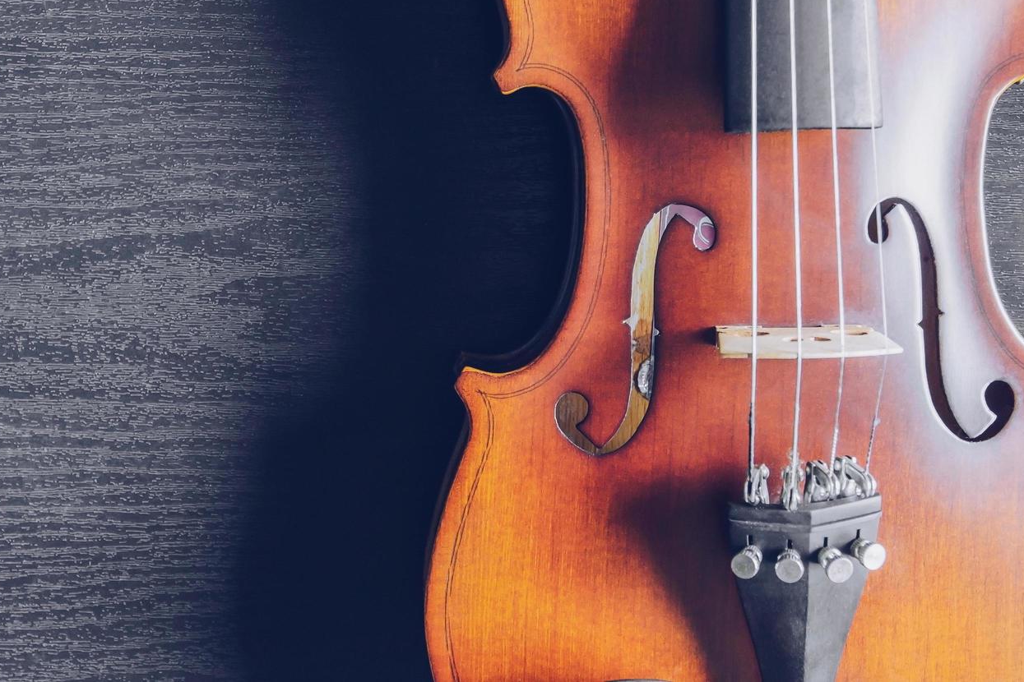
Q: how long the violin bridge near <810, 342> in real life
Round it.
A: 0.05 m
Q: How long is the f-hole near <932, 329> please? Round it.
A: 0.07 m
